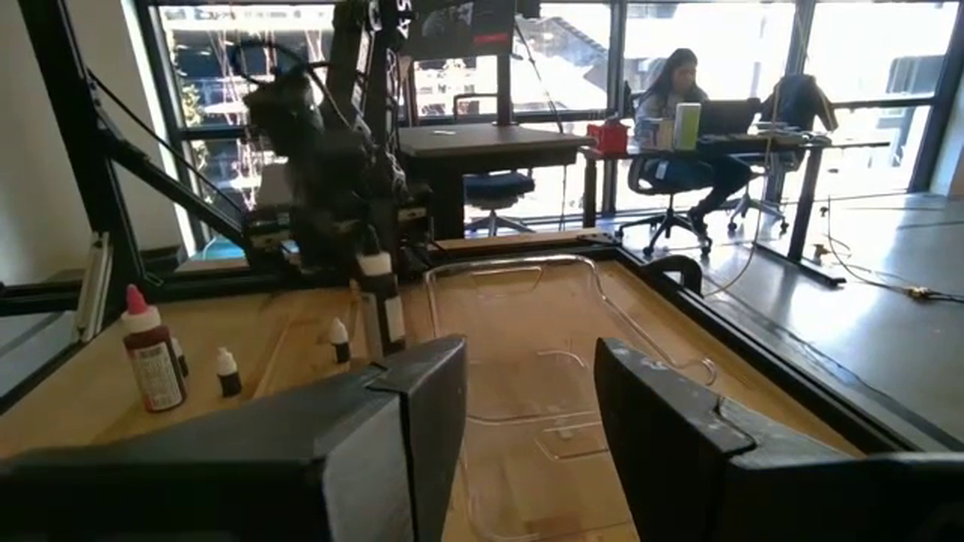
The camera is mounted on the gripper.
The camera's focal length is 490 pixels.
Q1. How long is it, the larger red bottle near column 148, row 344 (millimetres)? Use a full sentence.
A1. The estimate for the length of the larger red bottle near column 148, row 344 is 118mm.

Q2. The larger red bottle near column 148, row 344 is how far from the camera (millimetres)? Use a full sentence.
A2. Relative to the camera, the larger red bottle near column 148, row 344 sits at a depth of 428mm.

